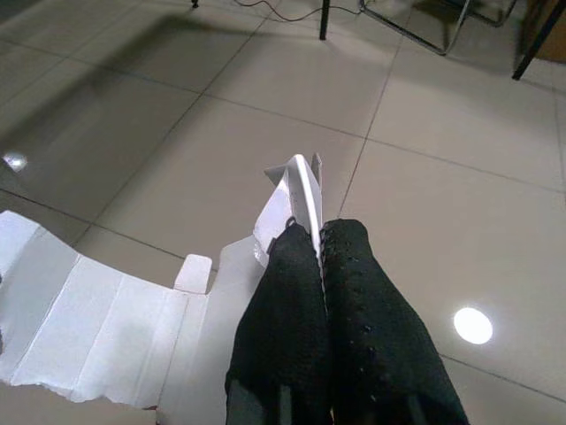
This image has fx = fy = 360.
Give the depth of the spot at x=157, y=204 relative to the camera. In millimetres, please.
I'd say 886 mm.
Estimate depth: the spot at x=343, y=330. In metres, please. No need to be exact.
Roughly 0.06 m.
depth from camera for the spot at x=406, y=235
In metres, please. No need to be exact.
0.87 m from the camera.
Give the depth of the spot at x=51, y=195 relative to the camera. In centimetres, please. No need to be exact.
It's roughly 89 cm from the lens.
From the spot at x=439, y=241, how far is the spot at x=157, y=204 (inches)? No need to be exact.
Best guess: 27 in.
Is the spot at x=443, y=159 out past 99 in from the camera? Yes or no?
No
